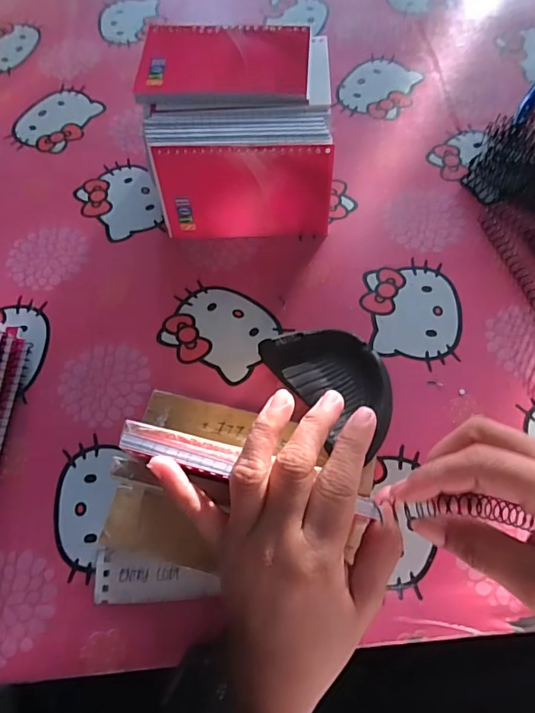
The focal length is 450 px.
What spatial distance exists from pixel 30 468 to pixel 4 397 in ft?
0.177

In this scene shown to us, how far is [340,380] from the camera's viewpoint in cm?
31.7

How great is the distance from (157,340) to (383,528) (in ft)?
0.701

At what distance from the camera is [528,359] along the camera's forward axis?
329 millimetres

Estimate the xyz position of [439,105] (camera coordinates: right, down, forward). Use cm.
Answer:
(16.5, -24.1, 43.2)

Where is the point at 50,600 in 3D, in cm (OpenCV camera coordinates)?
(-13.5, 15.2, 28.1)

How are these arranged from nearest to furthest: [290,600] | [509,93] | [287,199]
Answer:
[290,600]
[287,199]
[509,93]

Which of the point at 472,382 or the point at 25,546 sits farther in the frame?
the point at 472,382

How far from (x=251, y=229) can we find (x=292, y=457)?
23.1 centimetres

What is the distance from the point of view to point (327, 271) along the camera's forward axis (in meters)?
0.366

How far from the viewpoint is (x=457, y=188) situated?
15.40 inches

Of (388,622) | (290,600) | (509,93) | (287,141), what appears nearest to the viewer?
(290,600)

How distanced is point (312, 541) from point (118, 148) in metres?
0.394

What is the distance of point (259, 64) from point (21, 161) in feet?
0.805

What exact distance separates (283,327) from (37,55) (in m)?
0.419

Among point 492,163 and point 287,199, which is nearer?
point 287,199

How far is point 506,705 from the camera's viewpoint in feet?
1.110

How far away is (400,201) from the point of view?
390mm

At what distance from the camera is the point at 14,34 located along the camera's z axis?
499mm

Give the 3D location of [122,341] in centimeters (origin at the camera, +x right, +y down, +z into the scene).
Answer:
(-11.1, -1.1, 34.7)

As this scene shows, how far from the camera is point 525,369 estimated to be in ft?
1.075

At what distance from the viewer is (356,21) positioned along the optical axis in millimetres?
486

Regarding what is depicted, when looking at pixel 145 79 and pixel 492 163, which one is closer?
pixel 145 79
